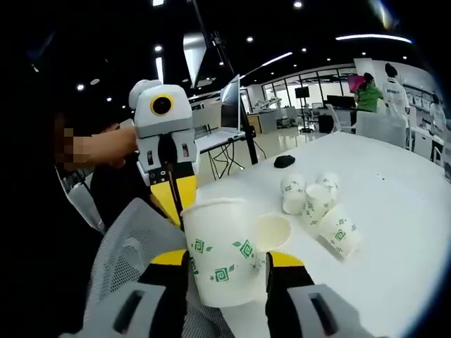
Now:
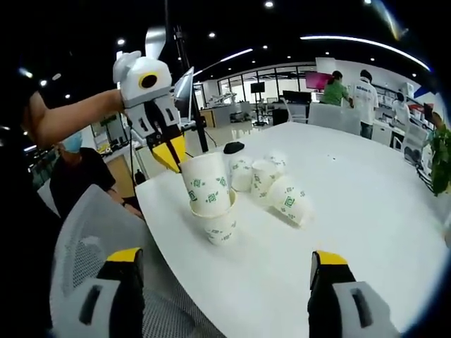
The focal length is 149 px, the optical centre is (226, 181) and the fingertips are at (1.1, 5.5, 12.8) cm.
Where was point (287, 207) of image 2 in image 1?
[337, 240]
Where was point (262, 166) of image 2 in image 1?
[316, 193]
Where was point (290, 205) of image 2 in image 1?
[340, 239]
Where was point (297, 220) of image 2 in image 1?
[344, 254]
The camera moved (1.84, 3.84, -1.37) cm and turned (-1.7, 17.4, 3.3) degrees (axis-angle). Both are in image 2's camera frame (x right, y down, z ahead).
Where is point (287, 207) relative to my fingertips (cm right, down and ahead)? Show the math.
Same point in image 1: (337, 240)
Lens distortion: too large to triangulate
Depth ≈ 25.5 cm
Right of the camera ≈ 11.4 cm
Down from the camera ≈ 4.9 cm
From the fingertips = (right, down, depth) − fingertips = (11.4, 4.9, 25.5) − (1.1, 5.5, 12.8) = (10.3, -0.6, 12.7) cm
Would closing now pinch that exact spot? no
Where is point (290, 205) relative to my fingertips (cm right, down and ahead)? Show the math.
Same point in image 1: (340, 239)
Lens distortion: too large to triangulate
Depth ≈ 25.1 cm
Right of the camera ≈ 11.8 cm
Down from the camera ≈ 4.5 cm
From the fingertips = (right, down, depth) − fingertips = (11.8, 4.5, 25.1) − (1.1, 5.5, 12.8) = (10.7, -1.0, 12.3) cm
Would closing now pinch that exact spot? no
